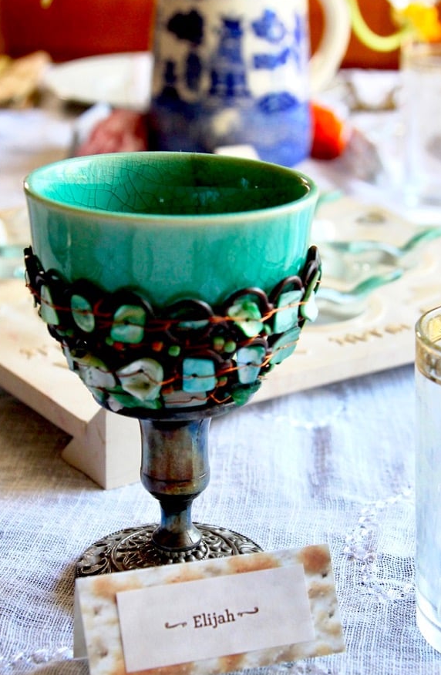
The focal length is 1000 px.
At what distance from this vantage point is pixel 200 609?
1.08ft

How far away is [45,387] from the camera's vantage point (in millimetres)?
500

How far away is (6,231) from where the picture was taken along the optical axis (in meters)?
0.73

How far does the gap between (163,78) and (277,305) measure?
595 mm

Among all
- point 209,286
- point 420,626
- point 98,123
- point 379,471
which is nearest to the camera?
point 209,286

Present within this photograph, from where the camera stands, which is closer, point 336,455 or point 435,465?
point 435,465

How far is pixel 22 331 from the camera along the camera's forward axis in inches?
22.3

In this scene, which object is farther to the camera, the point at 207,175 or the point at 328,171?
the point at 328,171

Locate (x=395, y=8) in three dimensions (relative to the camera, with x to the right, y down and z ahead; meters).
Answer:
(0.18, -0.34, 1.03)

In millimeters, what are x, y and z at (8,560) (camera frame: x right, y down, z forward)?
(-88, 92, 414)

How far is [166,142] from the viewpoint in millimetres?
891

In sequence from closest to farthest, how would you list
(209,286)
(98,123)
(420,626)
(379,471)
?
(209,286), (420,626), (379,471), (98,123)

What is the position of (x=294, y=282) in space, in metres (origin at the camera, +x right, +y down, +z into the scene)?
(0.02, -0.02, 0.32)

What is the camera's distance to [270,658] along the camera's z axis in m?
0.33

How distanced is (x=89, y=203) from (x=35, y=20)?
2.35 meters

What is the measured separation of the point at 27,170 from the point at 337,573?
2.25 ft

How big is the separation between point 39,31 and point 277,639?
8.04ft

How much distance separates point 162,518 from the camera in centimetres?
39

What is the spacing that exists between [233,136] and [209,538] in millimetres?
533

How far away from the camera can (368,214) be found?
0.81 metres

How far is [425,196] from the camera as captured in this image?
94cm

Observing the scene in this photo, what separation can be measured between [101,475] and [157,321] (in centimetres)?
18

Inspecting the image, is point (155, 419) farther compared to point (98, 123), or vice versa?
point (98, 123)
